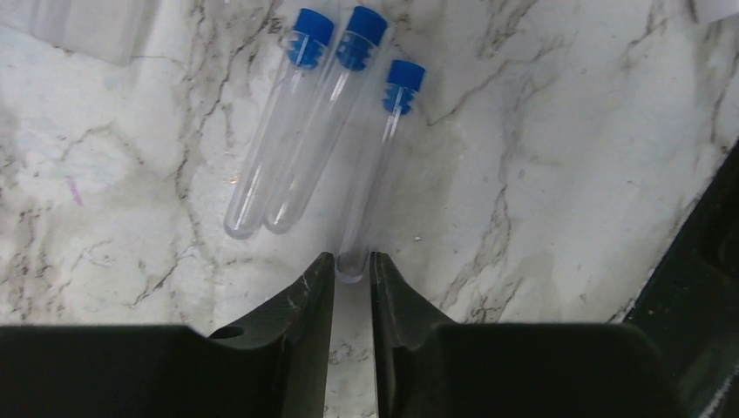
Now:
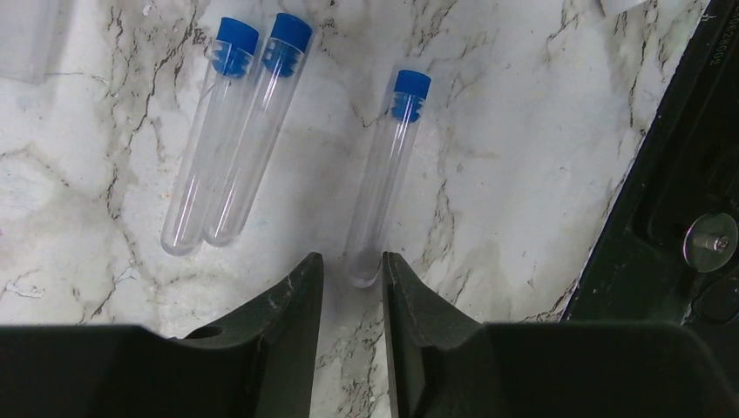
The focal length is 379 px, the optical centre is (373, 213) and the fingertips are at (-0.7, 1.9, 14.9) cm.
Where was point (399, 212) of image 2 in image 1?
[456, 215]
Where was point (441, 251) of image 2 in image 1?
[494, 256]
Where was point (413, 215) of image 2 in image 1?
[469, 218]
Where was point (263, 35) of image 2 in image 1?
[338, 27]
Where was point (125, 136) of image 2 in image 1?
[198, 119]
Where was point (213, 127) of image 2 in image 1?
[282, 116]
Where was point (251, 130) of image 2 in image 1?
[318, 121]
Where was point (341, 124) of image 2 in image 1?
[405, 122]
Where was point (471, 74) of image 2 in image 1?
[543, 78]
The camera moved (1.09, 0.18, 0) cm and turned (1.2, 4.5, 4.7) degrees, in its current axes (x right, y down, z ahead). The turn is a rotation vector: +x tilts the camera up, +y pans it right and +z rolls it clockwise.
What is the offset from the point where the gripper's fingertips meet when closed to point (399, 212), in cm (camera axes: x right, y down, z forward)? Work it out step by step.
In image 1: (456, 215)
Lens distortion: small
Corrected for the turn = (456, 215) rotated by (-1.2, -4.5, -4.7) degrees = (426, 217)
Shift in x = 426 - 399 = 27 px
Pixels from centre = 426 - 373 = 53 px
Depth = (focal length * move right - pixels from centre * move ahead) / shift = (379 * 1.09 - 53 * 0) / 27 = (413.11 - 0) / 27 = 413.11 / 27 = 15.3 cm
Right of the camera = (x - centre x) * depth / focal length = (399 - 373) * 15.3 / 379 = 1.0 cm
Down from the camera = (y - centre y) * depth / focal length = (212 - 213) * 15.3 / 379 = 0.0 cm
From the fingertips = (right, down, depth) - fingertips = (1.0, 0.0, 15.3) - (-0.7, 1.9, 14.9) = (1.7, -1.9, 0.4) cm
Would the fingertips close on that exact spot? no
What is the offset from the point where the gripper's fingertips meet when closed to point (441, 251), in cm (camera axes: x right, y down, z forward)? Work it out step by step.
In image 1: (494, 256)
Lens distortion: small
Corrected for the turn = (494, 256) rotated by (-1.2, -4.5, -4.7) degrees = (466, 254)
Shift in x = 466 - 441 = 25 px
Pixels from centre = 466 - 373 = 93 px
Depth = (focal length * move right - pixels from centre * move ahead) / shift = (379 * 1.09 - 93 * 0) / 25 = (413.11 - 0) / 25 = 413.11 / 25 = 16.5 cm
Right of the camera = (x - centre x) * depth / focal length = (441 - 373) * 16.5 / 379 = 3.0 cm
Down from the camera = (y - centre y) * depth / focal length = (251 - 213) * 16.5 / 379 = 1.7 cm
From the fingertips = (right, down, depth) - fingertips = (3.0, 1.7, 16.5) - (-0.7, 1.9, 14.9) = (3.7, -0.2, 1.6) cm
Would the fingertips close on that exact spot? maybe
